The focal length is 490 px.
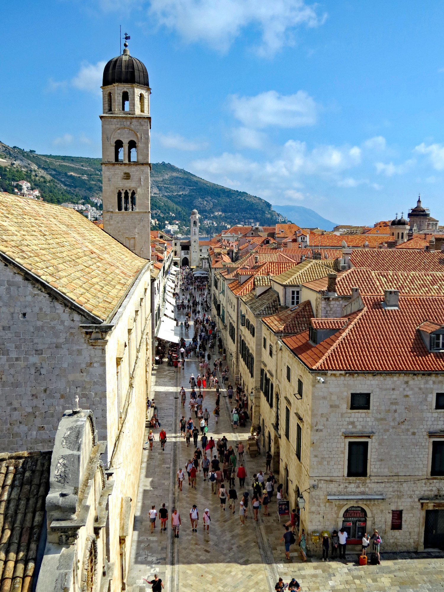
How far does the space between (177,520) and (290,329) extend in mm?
10600

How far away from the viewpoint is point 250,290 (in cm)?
3853

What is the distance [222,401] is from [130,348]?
58.9ft

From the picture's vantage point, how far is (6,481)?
797cm

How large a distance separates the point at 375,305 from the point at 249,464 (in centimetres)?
1145

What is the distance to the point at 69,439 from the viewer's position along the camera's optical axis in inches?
301

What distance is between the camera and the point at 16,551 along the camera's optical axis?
281 inches

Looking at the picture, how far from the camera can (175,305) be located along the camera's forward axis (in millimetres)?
73062

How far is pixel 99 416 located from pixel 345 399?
9652mm

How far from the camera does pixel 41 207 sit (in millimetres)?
21969

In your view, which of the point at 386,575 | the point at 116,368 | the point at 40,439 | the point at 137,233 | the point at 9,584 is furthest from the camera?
the point at 137,233

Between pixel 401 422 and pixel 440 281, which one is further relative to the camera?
pixel 440 281

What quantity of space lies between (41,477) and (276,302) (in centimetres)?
2408

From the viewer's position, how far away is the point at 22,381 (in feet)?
40.1

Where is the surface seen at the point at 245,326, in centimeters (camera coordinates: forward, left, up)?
(3491, -166, -218)

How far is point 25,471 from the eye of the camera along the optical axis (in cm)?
812

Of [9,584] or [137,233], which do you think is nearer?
[9,584]

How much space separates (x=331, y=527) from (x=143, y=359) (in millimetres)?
14601

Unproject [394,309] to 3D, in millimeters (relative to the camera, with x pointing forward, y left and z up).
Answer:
(20609, -7255, -554)

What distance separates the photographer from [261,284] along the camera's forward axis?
35.4 metres

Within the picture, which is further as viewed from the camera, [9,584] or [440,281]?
[440,281]

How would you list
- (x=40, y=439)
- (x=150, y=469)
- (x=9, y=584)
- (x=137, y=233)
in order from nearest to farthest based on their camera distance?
(x=9, y=584) < (x=40, y=439) < (x=150, y=469) < (x=137, y=233)

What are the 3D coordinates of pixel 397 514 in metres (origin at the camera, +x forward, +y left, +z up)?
(18.66, -6.68, -8.31)
